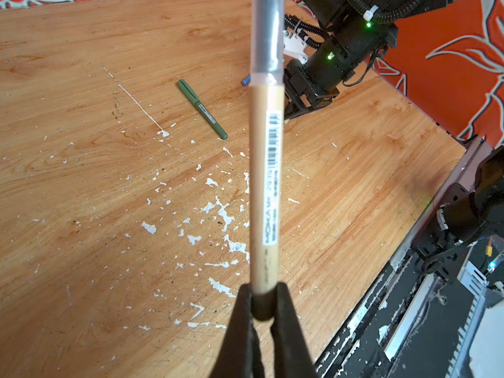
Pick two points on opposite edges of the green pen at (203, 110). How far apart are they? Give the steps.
Physical span ≈ 13.7 cm
Opposite edges: (178, 80), (227, 138)
Span in the image = √((227 − 178)² + (138 − 80)²) = 76 px
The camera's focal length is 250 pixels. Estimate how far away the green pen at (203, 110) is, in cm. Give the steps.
Distance from the camera = focal length × physical span ÷ span in the image = 250 × 13.7 ÷ 76 = 45.1 cm
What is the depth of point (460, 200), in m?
0.404
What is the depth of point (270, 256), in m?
0.087
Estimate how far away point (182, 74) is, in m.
0.468
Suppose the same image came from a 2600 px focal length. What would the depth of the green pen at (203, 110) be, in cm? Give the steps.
Distance from the camera = focal length × physical span ÷ span in the image = 2600 × 13.7 ÷ 76 = 468.7 cm
